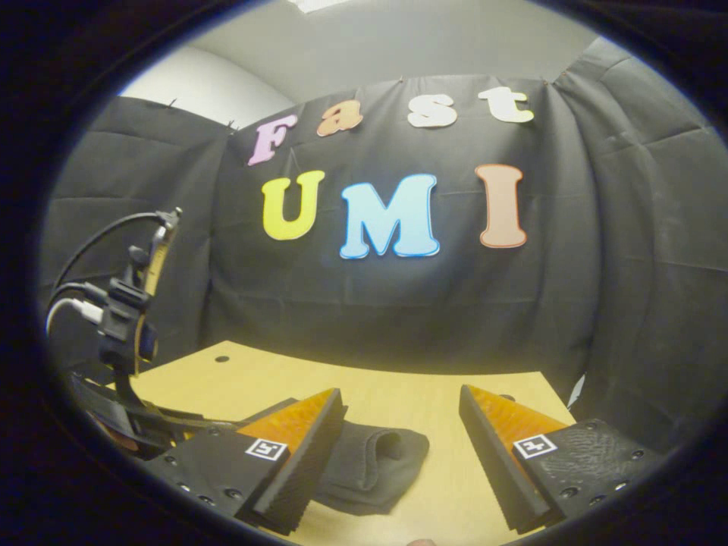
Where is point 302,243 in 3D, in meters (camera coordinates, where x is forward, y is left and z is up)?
(1.037, 0.259, 0.148)

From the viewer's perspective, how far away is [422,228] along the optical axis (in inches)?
32.84

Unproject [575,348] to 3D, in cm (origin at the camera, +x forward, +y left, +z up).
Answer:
(61.5, -74.4, -28.7)

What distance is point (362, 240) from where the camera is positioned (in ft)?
2.978

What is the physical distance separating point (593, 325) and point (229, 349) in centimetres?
150.4

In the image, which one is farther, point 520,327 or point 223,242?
point 223,242

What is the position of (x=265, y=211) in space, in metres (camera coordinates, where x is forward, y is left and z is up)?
(1.131, 0.484, 0.349)

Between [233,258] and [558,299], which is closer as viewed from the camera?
[558,299]

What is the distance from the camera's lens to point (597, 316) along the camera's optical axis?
57.2 centimetres

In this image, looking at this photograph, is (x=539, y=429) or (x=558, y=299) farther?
(x=558, y=299)

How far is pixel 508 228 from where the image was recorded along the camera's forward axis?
74.8 cm

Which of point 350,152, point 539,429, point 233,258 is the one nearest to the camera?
point 539,429

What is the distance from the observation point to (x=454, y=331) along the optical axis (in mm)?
802

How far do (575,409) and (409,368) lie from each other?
70.4 cm

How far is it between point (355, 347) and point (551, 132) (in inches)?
51.13

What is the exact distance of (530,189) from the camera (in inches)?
28.44

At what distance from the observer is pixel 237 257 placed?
1.216 meters

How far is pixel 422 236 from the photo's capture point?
83.4 cm

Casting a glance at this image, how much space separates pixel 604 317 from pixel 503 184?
2.120ft

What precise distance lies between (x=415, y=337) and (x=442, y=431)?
45.3 centimetres

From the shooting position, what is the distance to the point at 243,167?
1.254m

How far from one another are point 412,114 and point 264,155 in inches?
32.38

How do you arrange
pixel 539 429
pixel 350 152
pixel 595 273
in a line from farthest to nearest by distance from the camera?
pixel 350 152 → pixel 595 273 → pixel 539 429
